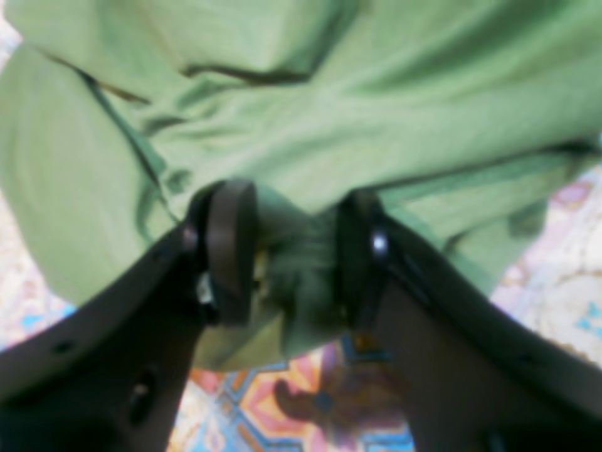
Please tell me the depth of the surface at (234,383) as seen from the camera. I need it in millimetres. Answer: Roughly 167 millimetres.
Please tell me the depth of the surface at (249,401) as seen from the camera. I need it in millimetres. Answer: Roughly 163 millimetres.
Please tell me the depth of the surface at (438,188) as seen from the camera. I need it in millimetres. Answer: Roughly 108 millimetres.
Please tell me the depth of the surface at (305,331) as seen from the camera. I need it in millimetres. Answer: Roughly 129 millimetres.
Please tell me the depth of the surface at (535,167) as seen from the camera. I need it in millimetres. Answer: Roughly 107 millimetres.
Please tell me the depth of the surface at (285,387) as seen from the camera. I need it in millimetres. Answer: Roughly 157 millimetres.
